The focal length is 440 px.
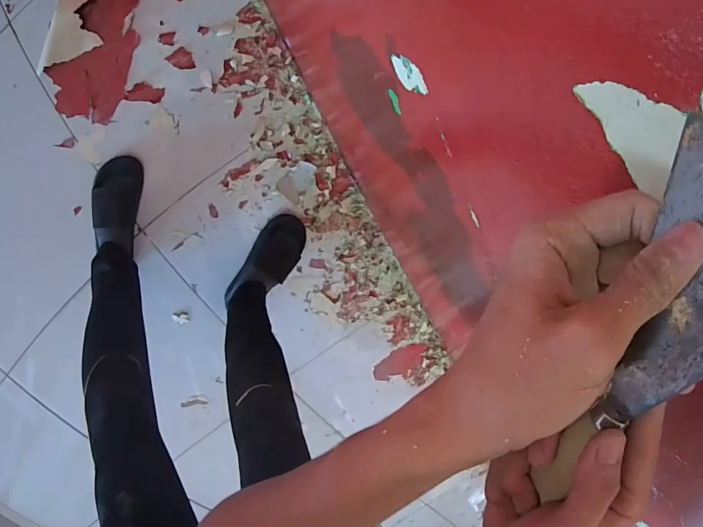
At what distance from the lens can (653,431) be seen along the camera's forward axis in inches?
5.33

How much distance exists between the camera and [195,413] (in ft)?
3.890

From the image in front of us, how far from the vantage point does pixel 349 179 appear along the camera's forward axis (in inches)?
40.12

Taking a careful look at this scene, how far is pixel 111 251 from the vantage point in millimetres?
845

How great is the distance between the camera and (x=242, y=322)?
3.056ft

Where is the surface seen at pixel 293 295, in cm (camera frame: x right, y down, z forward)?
(-15.1, 8.0, 114.1)

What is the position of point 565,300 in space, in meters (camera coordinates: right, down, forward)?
(0.073, 0.012, 0.138)

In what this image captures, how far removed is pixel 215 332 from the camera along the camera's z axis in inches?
42.84

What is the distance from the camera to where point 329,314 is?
121.1 cm

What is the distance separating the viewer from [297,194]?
1.008 meters

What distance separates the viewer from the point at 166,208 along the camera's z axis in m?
0.930

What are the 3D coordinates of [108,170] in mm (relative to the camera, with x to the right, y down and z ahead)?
(-533, -211, 834)
